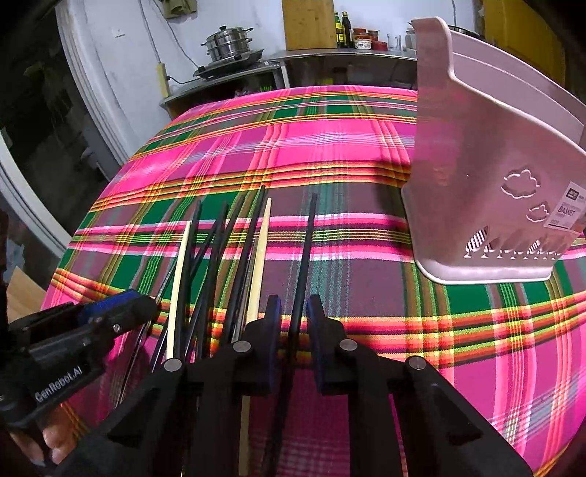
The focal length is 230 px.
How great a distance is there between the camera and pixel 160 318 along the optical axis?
140 mm

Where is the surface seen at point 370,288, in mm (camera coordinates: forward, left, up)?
(127, -47, -25)

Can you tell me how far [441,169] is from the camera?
0.094 metres

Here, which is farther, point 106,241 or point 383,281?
point 106,241

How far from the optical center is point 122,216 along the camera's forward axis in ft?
0.752

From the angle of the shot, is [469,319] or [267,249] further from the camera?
[267,249]

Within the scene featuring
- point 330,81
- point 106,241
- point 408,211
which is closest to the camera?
point 408,211

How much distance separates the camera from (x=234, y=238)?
6.69 inches

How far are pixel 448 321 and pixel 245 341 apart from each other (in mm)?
112

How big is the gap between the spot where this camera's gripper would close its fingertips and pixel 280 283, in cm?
1.9

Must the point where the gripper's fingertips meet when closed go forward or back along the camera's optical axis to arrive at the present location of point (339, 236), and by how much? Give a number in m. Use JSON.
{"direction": "forward", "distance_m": 0.023}

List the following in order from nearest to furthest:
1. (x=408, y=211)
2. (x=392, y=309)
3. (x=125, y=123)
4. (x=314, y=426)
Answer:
(x=314, y=426) → (x=392, y=309) → (x=408, y=211) → (x=125, y=123)

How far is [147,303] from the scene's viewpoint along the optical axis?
133mm

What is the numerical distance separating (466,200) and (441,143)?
0.034 metres

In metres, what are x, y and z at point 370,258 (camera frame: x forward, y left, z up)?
(0.137, -0.050, -0.007)

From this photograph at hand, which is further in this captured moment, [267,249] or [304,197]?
[304,197]

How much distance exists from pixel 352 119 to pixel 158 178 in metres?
0.275

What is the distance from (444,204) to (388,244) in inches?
2.04

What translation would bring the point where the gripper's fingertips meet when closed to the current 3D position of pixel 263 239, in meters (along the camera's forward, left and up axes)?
(0.030, 0.021, 0.042)

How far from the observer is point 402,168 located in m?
0.184

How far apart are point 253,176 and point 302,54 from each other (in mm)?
994

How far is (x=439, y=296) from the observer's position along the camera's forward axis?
113 millimetres

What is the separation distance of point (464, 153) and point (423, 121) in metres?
0.059

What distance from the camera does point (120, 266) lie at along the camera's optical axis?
0.180 m

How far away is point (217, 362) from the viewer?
0.226 feet

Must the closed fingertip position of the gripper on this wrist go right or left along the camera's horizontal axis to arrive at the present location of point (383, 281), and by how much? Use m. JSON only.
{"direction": "right", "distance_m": 0.054}

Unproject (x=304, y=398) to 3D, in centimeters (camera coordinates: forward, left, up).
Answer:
(9.8, -0.6, -7.8)
